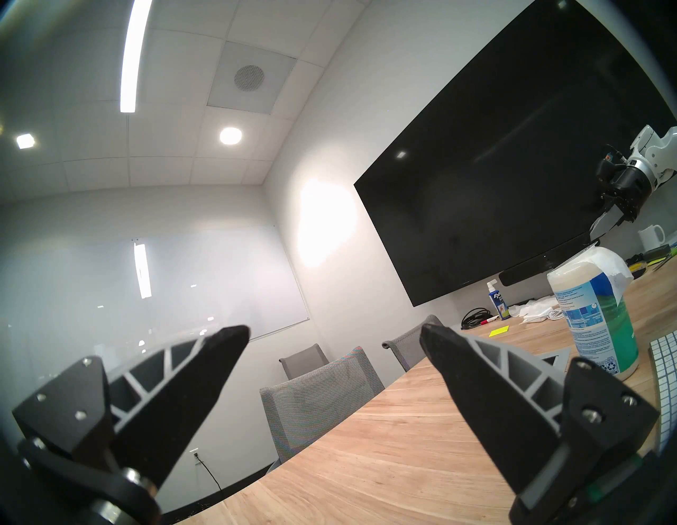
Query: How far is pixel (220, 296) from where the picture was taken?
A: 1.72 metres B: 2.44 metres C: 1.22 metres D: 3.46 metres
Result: B
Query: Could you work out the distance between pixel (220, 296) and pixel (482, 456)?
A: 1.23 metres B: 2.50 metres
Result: B
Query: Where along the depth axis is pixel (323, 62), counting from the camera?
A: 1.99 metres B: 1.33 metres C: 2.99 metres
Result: A
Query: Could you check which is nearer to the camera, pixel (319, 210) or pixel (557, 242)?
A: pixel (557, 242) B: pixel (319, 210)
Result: A
